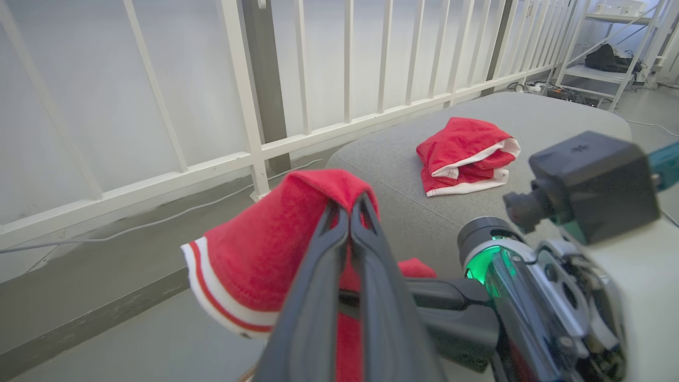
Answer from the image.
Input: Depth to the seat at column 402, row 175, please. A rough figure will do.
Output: 537 mm
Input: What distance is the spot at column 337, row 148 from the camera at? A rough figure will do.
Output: 1263 mm
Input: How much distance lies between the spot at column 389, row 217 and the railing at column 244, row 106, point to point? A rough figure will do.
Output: 509 mm
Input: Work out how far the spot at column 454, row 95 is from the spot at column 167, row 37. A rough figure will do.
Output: 1319 mm
